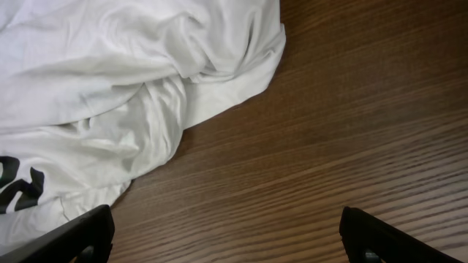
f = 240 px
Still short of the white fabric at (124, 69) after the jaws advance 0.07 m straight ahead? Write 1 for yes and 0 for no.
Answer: 1
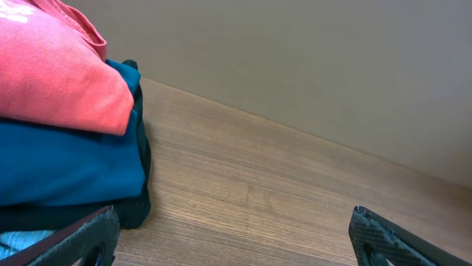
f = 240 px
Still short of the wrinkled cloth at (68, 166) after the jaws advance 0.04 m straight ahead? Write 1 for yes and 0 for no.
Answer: 1
